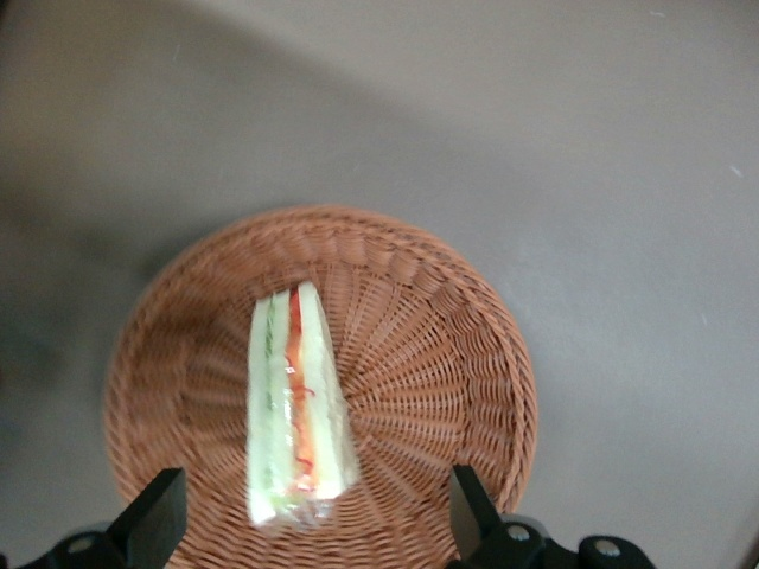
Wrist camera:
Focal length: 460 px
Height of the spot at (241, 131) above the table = 0.00 m.
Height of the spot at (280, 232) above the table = 0.05 m.
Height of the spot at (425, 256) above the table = 0.05 m.
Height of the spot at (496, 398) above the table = 0.03 m.
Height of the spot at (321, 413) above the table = 0.08 m.
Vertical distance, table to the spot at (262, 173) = 0.00 m.
